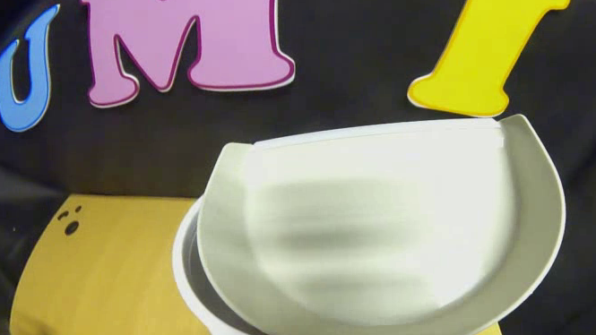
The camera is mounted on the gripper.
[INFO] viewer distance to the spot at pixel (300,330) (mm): 116
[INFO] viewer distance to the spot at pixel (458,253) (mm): 126
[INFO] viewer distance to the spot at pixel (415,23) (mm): 280
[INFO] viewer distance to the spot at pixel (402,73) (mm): 327
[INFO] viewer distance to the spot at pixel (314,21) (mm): 303
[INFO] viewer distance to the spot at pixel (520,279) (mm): 91
